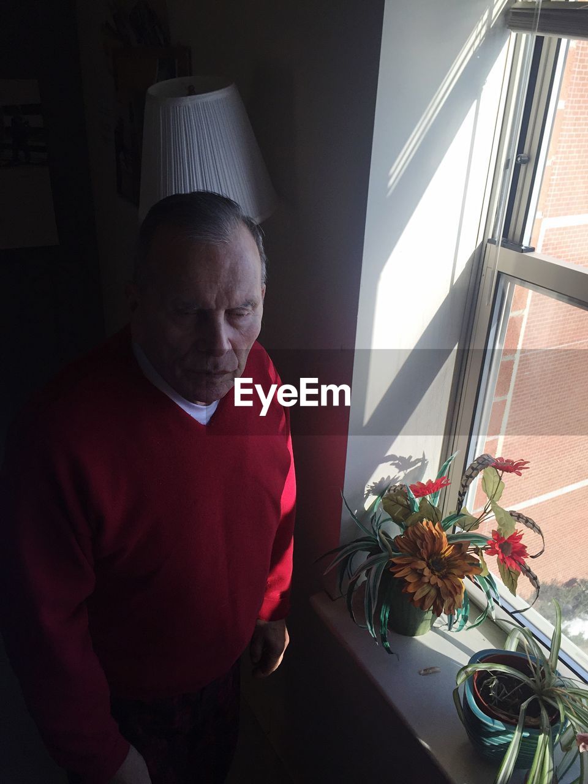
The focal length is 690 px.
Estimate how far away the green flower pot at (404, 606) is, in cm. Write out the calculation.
Opposite edges: (398, 580), (399, 634)
True size ≈ 10.7 cm
Size in the image = √((399 − 398)² + (634 − 580)²) = 54 px
Depth = focal length × true size ÷ size in the image = 690 × 10.7 ÷ 54 = 136.7 cm
